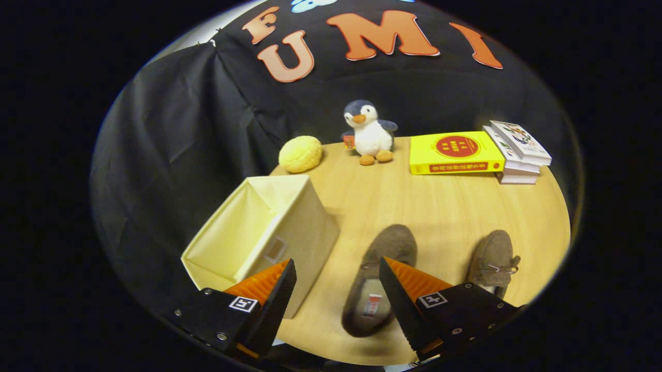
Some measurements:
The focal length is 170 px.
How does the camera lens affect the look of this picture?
Wide fisheye view with dark edges
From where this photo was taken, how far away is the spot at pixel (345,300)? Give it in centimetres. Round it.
24
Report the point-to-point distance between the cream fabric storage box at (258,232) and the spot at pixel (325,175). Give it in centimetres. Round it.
30
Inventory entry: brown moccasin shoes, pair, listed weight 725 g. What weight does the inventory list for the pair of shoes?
The inventory lists the pair of shoes at 725 g.
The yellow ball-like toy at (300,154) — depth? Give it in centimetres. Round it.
56
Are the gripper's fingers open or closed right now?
The gripper is open, with a gap between its fingers.
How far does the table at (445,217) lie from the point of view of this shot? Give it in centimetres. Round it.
30
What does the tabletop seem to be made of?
The tabletop seems to be made of light-coloured wood.
